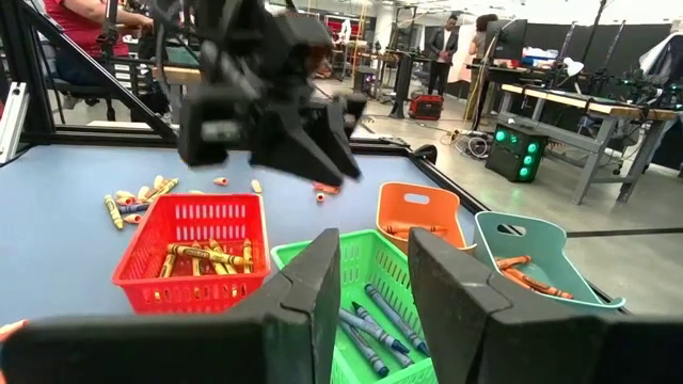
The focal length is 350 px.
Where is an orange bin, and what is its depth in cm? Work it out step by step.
Pixel: (413, 206)
Endpoints: (377, 218), (455, 216)
Span in pixels = √((455 - 377)² + (218 - 216)²) = 78 px
True span ≈ 10.2 cm
Distance = focal length × true span / span in pixels = 350 × 10.2 / 78 = 45.8 cm
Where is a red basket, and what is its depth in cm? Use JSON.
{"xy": [186, 219], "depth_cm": 38.3}
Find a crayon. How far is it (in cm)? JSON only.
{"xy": [347, 316], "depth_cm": 29.8}
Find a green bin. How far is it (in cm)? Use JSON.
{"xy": [374, 261], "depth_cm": 34.7}
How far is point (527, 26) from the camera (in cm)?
437.8
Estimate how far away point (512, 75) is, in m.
3.643
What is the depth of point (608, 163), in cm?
354.7
